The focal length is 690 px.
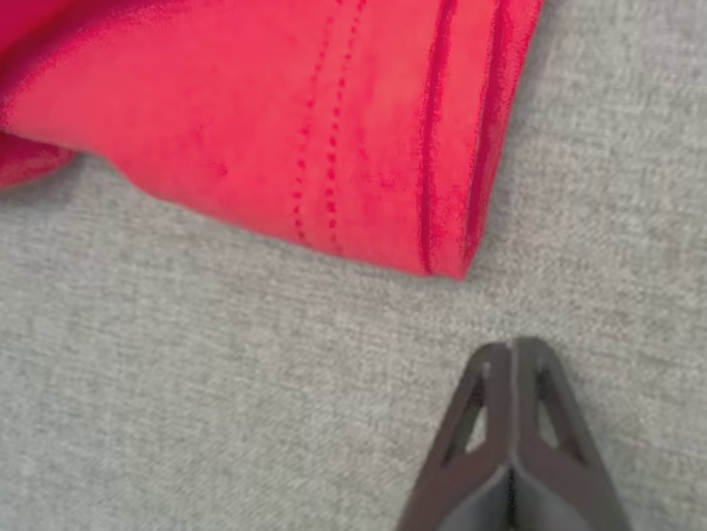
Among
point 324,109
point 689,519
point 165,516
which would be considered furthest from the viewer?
point 165,516

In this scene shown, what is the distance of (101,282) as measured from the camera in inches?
5.35

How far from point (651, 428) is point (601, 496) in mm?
23

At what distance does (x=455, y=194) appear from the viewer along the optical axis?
96mm

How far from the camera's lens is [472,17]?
3.88 inches

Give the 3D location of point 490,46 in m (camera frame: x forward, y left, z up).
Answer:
(0.097, -0.019, 0.031)

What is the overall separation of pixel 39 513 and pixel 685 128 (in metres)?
0.137

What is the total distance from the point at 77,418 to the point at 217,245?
46mm

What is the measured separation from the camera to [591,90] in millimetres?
93

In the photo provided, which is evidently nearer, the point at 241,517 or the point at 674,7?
the point at 674,7

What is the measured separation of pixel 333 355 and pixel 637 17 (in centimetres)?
6.6

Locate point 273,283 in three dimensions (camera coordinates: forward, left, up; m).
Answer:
(0.117, 0.012, -0.003)

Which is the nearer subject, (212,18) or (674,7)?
(674,7)

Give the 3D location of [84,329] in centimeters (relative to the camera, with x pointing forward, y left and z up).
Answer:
(13.8, 4.9, -1.2)

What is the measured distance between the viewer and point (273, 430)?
11.5 cm

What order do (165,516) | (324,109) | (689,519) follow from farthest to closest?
(165,516) → (324,109) → (689,519)

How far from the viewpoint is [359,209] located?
0.099m

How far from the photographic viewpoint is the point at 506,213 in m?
0.098

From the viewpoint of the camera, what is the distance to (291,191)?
0.103 meters

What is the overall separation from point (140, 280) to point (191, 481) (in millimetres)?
36

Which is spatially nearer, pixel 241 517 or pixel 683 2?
pixel 683 2

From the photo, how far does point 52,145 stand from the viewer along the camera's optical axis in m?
0.135

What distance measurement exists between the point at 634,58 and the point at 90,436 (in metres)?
0.115
